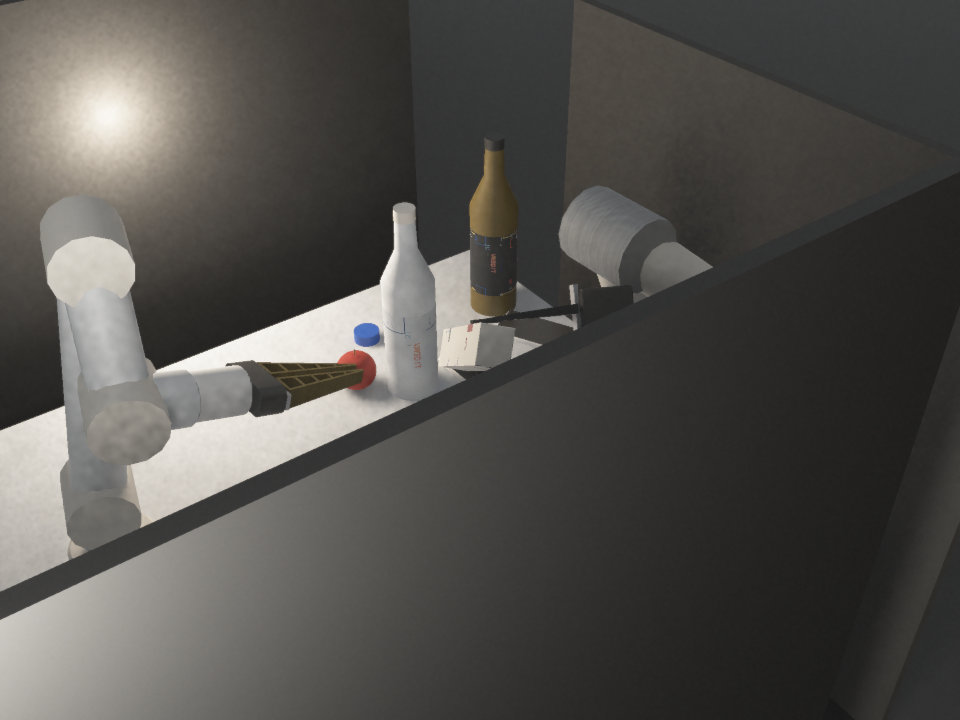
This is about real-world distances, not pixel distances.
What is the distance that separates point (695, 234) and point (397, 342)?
0.555m

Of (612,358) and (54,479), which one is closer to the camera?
(612,358)

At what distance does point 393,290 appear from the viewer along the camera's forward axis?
145.4 cm

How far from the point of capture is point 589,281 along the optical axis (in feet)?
6.658

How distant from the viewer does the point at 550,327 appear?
5.567 feet

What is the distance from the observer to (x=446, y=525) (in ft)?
2.539

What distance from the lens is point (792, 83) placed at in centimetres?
148.7

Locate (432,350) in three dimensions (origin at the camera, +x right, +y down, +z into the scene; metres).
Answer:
(-0.068, -0.014, 1.531)

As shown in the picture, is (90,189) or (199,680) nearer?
(199,680)

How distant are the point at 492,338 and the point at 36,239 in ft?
2.801

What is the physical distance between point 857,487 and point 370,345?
775mm

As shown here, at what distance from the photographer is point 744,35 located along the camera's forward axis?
444.5 cm

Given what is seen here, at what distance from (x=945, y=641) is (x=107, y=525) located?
1.548 meters

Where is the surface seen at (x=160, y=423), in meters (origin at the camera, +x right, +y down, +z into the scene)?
(-0.324, 0.064, 1.077)

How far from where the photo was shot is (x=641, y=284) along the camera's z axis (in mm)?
1278

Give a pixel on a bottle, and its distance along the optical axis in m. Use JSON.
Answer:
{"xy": [493, 236], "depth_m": 1.643}

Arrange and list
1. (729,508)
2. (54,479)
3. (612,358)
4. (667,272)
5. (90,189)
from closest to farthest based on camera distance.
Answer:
(612,358), (729,508), (667,272), (54,479), (90,189)

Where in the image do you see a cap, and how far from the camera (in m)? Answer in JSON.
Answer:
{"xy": [366, 334], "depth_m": 1.666}

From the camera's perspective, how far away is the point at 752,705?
137.0cm
